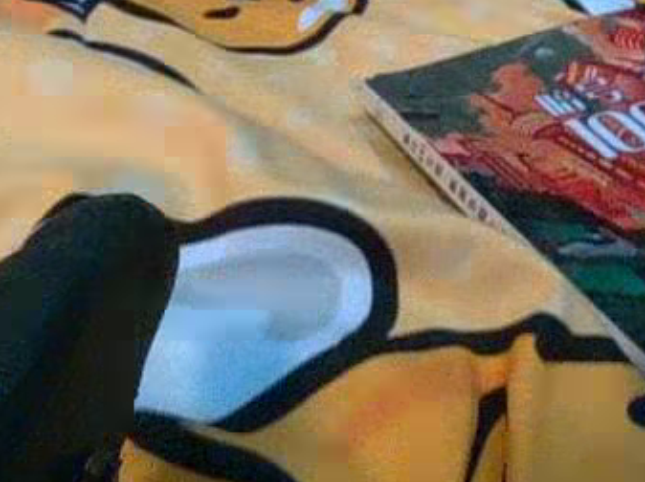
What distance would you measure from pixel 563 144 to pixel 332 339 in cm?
14.4

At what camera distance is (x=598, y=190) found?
24.3 cm

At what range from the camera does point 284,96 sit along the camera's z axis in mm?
304

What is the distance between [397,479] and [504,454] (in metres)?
0.023

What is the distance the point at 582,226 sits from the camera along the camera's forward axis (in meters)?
0.228

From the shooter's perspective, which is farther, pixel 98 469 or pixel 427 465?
pixel 427 465

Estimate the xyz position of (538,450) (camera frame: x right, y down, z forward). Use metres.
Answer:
(0.041, 0.040, 0.148)

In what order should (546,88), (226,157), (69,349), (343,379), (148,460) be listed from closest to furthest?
(69,349) → (148,460) → (343,379) → (226,157) → (546,88)

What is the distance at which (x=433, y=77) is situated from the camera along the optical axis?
295mm

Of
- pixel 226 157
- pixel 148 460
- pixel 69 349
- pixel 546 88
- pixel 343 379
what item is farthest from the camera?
pixel 546 88

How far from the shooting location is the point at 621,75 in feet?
0.967

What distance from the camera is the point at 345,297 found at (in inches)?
6.39

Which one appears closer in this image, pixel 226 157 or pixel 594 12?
pixel 226 157

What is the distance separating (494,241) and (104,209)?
0.351 ft

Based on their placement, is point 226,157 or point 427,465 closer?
point 427,465

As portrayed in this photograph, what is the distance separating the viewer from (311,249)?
0.167 meters

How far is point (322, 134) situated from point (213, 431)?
0.551 ft

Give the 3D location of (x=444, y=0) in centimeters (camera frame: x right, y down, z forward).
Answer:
(5.6, -11.0, 34.9)

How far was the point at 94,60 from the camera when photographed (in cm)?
19.8

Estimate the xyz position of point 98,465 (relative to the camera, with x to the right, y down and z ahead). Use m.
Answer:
(-0.022, 0.022, 0.080)

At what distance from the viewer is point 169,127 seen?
0.184 metres

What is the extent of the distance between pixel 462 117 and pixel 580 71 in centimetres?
6.0

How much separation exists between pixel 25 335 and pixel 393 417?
0.091 m
